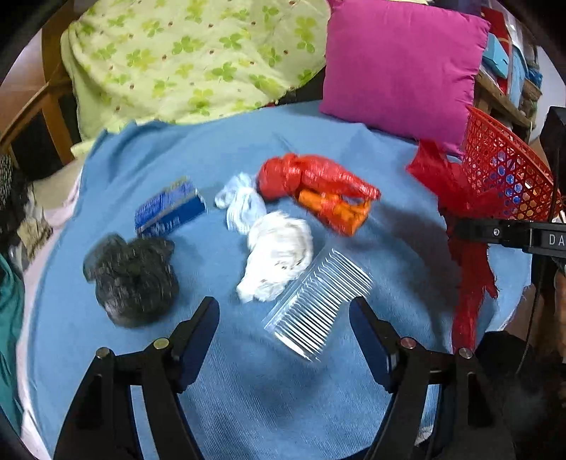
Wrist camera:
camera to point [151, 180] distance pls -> It's 340 millimetres away.
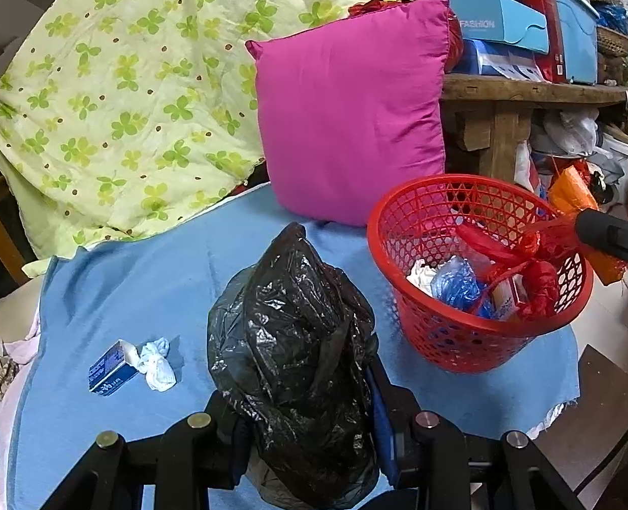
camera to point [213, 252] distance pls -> It's 609 millimetres away.
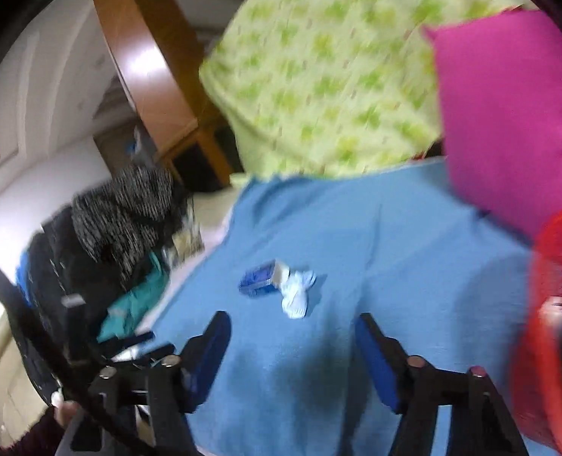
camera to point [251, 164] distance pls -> It's 1190 millimetres away.
